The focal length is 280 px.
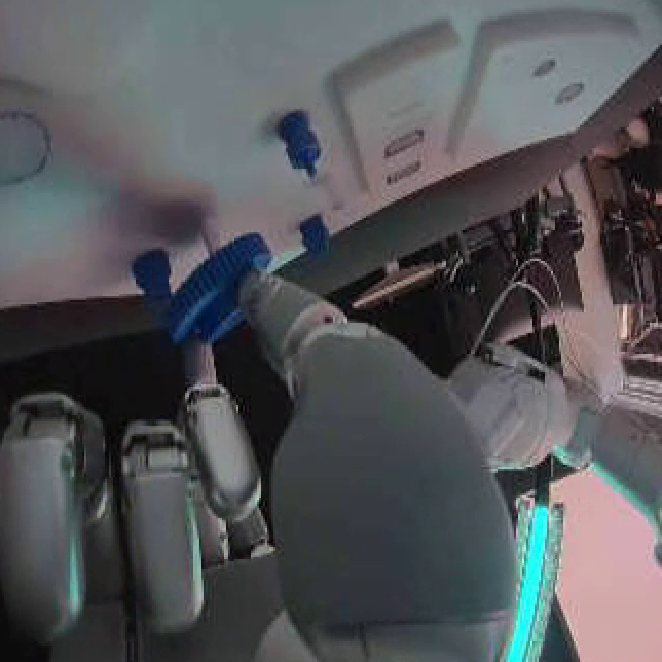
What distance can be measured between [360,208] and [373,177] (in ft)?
0.206

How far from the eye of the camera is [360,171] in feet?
0.574

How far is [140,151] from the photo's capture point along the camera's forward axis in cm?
7.7

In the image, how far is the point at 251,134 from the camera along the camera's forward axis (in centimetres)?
10.4

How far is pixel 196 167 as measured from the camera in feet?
0.335

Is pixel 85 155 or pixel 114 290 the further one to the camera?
pixel 114 290

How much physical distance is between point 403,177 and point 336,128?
88 millimetres

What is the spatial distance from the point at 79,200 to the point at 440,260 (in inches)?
64.47

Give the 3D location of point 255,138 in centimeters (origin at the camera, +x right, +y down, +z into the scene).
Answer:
(-2.9, -6.6, 10.7)

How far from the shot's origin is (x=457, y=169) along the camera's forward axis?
0.739ft

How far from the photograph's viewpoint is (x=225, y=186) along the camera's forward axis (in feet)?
0.410

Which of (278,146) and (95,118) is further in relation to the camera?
(278,146)

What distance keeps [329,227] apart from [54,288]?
0.216 metres

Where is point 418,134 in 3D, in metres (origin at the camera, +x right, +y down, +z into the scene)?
(0.051, -0.089, 0.146)

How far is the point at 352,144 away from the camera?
14.0 cm

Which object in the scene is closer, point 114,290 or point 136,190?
point 136,190

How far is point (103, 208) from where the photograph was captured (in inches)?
3.36

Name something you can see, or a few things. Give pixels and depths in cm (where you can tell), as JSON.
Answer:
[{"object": "board", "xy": [200, 48]}, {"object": "blue peg", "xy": [297, 134], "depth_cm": 10.7}]
